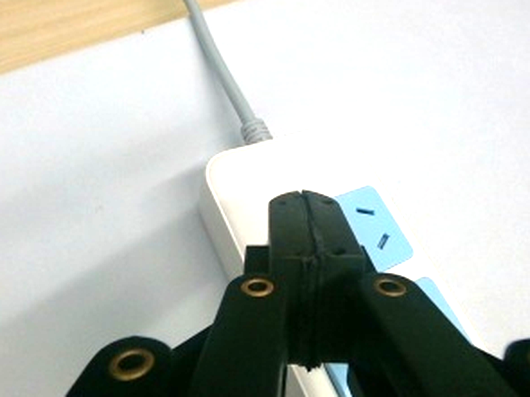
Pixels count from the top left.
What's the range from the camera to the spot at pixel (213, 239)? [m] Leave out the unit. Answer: 0.159
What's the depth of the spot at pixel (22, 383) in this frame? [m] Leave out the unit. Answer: 0.125
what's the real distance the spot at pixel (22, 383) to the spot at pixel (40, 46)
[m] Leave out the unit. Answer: 0.179
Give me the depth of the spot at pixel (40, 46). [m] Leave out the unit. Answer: 0.218
